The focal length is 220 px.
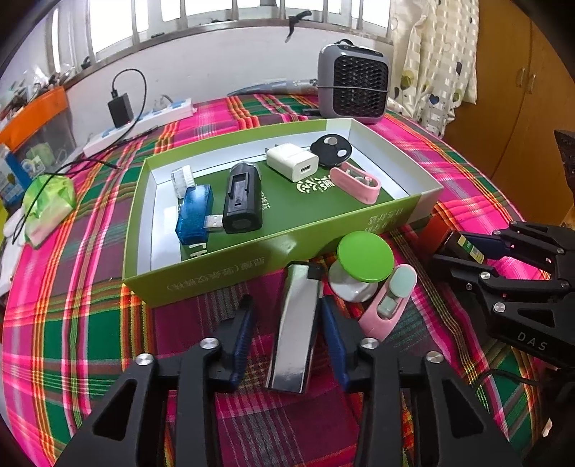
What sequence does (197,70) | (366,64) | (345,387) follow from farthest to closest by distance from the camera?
1. (197,70)
2. (366,64)
3. (345,387)

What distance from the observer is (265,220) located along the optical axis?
166 mm

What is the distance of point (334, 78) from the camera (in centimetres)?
24.0

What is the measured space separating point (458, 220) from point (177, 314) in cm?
25.6

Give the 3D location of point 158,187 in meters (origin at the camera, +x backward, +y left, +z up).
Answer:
(-0.197, 0.134, 0.059)

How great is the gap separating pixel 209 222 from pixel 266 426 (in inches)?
5.24

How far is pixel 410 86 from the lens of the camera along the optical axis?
1.496 feet

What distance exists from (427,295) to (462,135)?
3.380 feet

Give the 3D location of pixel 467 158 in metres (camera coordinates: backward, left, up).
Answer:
(-0.701, -0.821, 0.392)

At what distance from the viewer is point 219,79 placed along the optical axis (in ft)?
1.549

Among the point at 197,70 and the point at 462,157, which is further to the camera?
the point at 197,70

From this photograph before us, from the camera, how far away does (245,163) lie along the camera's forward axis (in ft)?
0.582

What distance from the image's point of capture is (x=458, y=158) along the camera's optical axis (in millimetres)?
270

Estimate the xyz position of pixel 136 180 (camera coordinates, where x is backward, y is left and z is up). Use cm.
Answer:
(-21.0, 17.7, 7.5)

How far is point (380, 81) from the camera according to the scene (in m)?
0.243

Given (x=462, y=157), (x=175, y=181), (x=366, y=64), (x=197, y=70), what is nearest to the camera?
(x=175, y=181)

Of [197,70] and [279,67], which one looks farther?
[279,67]

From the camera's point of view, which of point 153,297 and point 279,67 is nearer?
point 153,297

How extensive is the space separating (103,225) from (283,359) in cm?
21.2

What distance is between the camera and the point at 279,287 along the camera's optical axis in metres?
0.132

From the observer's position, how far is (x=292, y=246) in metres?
0.125

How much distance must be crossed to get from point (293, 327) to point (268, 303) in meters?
0.026

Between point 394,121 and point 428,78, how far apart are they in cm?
49.9
